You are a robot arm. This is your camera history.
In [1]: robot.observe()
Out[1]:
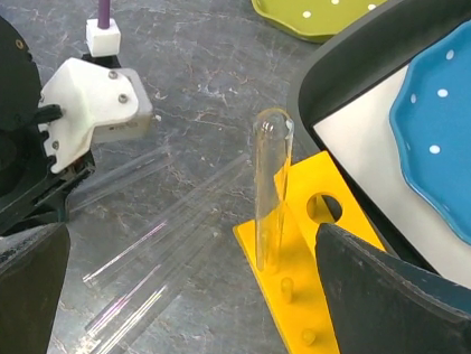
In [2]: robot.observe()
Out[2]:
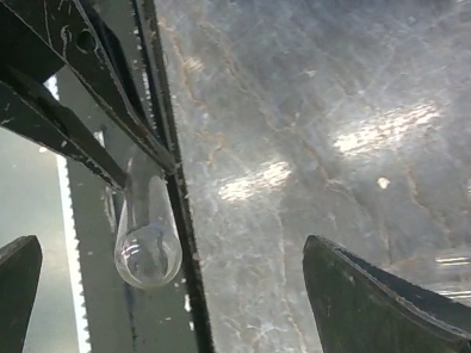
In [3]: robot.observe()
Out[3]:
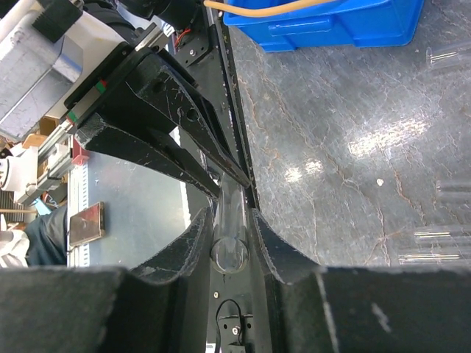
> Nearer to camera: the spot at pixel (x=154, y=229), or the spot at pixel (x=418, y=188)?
spot at pixel (x=418, y=188)
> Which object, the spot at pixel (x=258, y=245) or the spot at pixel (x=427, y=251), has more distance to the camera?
spot at pixel (x=427, y=251)
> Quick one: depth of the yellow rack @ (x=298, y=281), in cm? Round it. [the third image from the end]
33
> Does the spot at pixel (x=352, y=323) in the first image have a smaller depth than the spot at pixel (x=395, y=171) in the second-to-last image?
Yes.
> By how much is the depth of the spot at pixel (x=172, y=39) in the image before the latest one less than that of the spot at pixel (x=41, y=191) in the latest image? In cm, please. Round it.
47
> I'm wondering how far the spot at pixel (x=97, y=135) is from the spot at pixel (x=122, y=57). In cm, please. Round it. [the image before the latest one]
23
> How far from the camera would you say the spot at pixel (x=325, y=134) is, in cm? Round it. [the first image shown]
35
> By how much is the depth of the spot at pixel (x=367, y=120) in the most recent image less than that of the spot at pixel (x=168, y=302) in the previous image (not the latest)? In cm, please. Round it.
7
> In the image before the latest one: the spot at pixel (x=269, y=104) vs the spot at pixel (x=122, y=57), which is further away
spot at pixel (x=269, y=104)
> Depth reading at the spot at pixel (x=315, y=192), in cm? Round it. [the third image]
33
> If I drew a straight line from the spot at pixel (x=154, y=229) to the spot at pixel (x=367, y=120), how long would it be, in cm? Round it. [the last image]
39
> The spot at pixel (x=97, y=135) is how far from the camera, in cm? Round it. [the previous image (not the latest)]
45
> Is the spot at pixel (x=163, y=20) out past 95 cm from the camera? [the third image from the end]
No.
